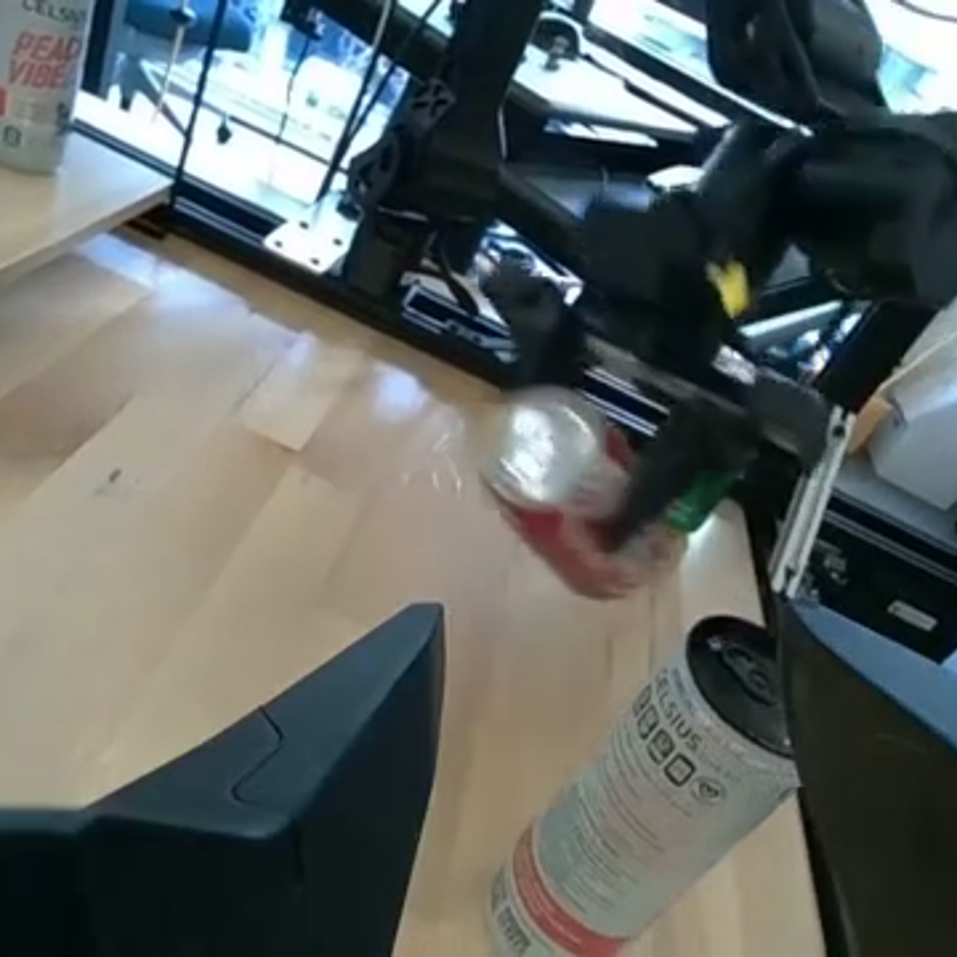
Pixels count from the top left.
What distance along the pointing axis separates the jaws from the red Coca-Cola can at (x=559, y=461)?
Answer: 25.7 cm
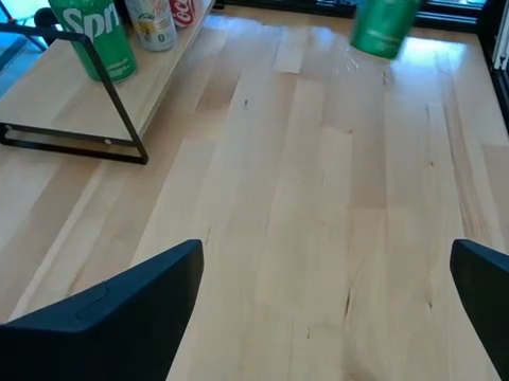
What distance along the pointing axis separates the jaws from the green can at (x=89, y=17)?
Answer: 34.7 cm
